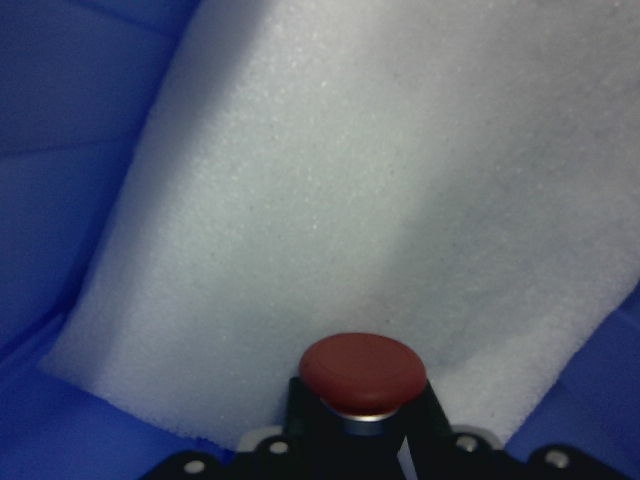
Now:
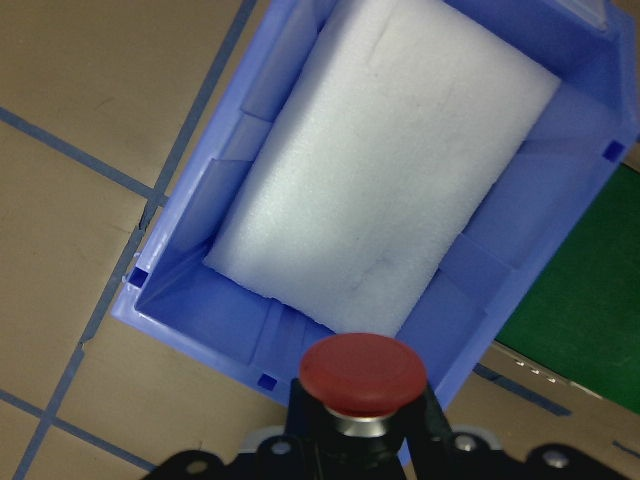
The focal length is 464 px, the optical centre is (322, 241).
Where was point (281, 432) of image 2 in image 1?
on the gripper
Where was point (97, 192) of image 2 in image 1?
out of view
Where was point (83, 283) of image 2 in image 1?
out of view
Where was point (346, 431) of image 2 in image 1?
moved
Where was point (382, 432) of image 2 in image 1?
moved
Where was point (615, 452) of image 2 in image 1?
out of view
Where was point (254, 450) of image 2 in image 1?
on the gripper
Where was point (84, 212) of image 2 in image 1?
out of view
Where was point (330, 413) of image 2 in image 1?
moved
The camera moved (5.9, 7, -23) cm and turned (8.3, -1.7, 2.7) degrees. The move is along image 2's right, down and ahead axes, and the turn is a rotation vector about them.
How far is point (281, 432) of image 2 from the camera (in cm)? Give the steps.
Match in image 1: it moves with the camera, so can't triangulate
Depth ≈ 12.2 cm
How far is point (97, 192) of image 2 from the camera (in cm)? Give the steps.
Match in image 1: out of view, so can't triangulate
Depth ≈ 41.1 cm
